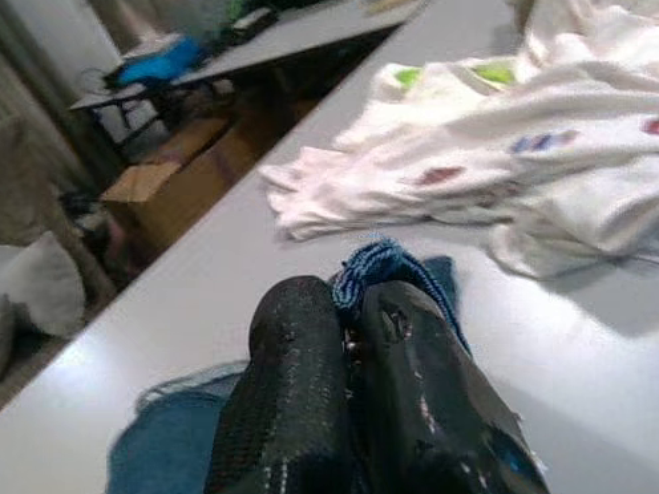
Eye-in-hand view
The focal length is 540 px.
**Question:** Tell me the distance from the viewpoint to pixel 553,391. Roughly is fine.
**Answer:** 0.31 m.

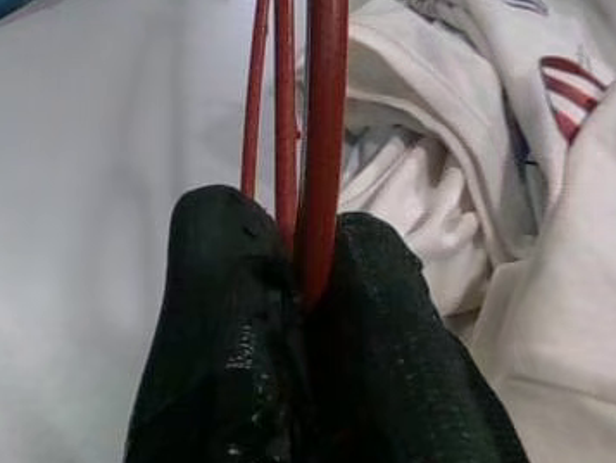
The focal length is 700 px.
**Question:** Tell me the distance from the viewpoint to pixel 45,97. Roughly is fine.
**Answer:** 0.28 m.

